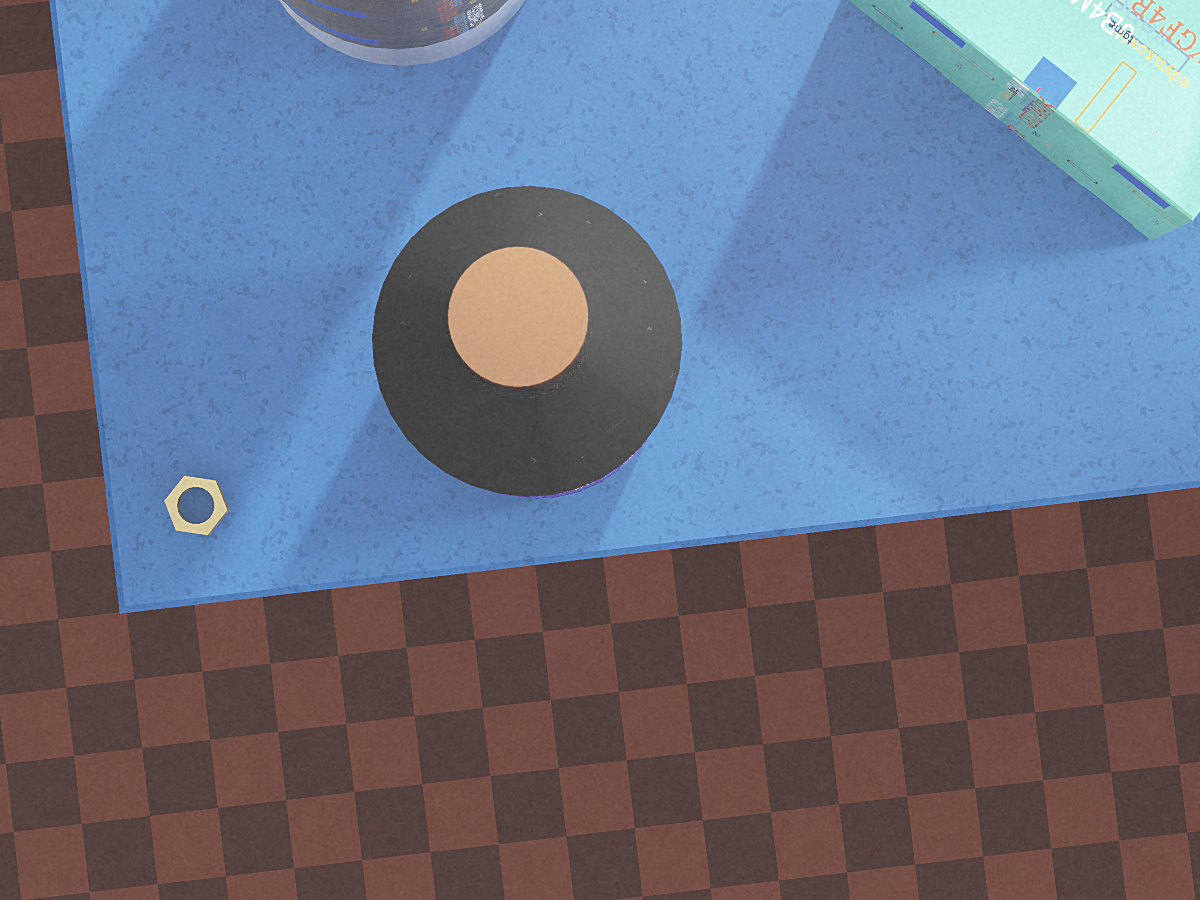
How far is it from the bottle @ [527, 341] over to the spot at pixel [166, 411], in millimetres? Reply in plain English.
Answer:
approx 321 mm
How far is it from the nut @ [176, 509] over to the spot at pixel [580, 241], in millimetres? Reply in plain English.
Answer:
approx 245 mm
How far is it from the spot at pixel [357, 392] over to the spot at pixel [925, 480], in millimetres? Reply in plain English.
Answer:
approx 169 mm
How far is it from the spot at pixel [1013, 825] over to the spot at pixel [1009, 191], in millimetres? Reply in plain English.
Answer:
approx 857 mm
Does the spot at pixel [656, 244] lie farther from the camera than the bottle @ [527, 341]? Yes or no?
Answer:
Yes
